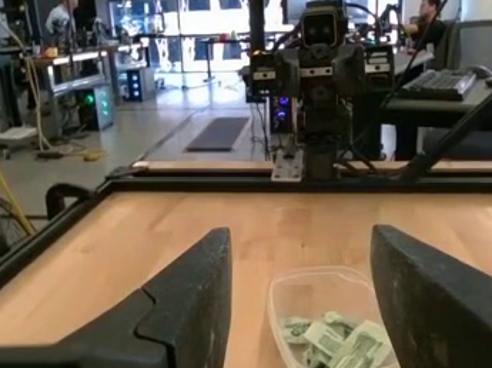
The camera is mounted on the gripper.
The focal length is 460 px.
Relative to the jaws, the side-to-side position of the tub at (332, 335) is 0.05 m right.
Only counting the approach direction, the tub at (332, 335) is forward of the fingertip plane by 0.21 m.
